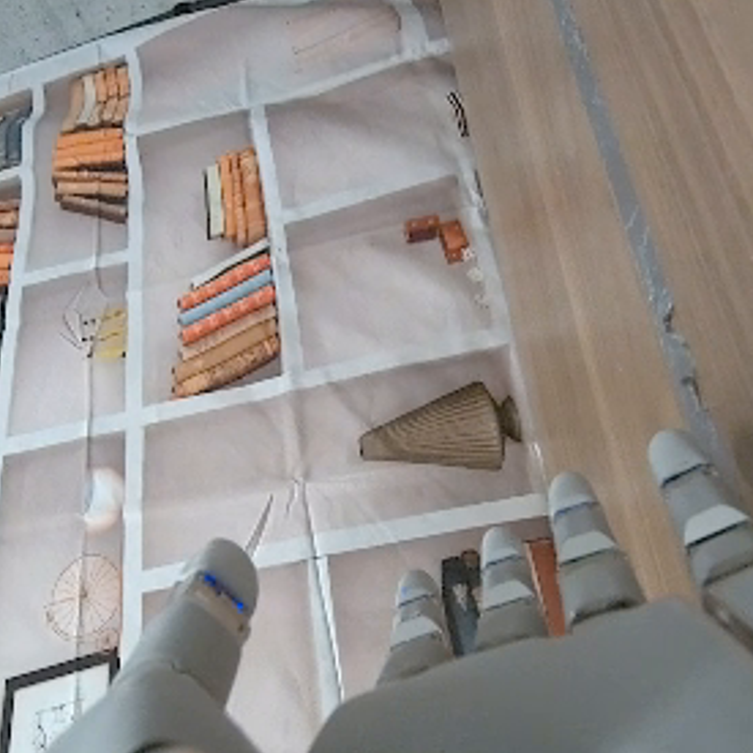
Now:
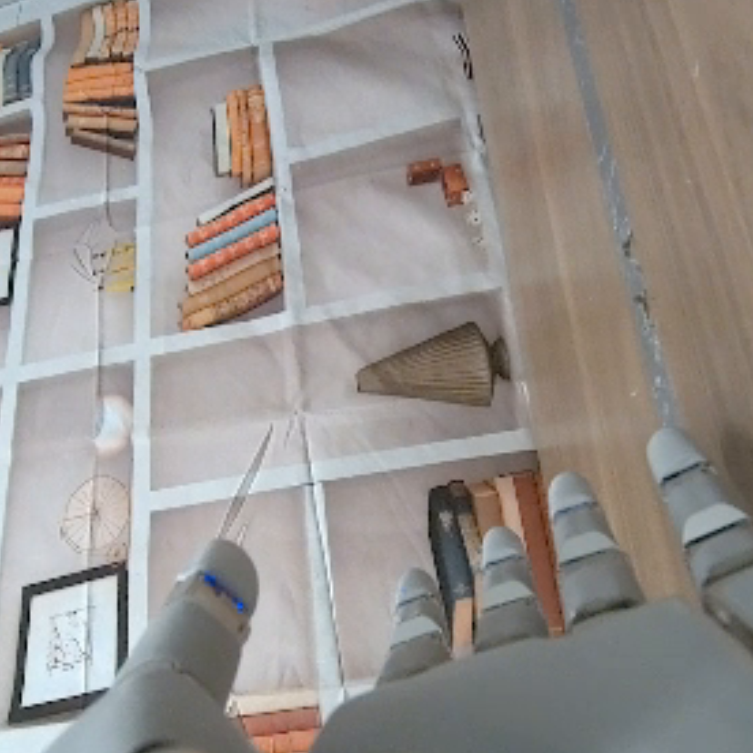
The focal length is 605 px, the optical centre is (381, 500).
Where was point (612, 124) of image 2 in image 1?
[643, 187]
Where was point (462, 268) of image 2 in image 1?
[465, 326]
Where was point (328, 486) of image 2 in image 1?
[333, 561]
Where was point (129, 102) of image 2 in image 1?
[120, 167]
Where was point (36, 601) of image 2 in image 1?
[20, 695]
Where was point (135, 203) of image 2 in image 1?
[125, 267]
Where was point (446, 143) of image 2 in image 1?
[443, 199]
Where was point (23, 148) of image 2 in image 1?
[11, 215]
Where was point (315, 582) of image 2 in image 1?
[321, 666]
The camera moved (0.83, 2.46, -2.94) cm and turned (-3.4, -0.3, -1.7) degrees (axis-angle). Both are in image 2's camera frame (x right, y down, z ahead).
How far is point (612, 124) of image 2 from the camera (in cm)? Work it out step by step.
Same point in image 1: (643, 187)
Lens distortion: small, but non-square pixels can throw off triangulation
Estimated depth ≈ 25.4 cm
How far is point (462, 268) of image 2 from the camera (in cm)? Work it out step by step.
Same point in image 1: (465, 326)
Lens distortion: small, but non-square pixels can throw off triangulation
Estimated depth ≈ 54.7 cm
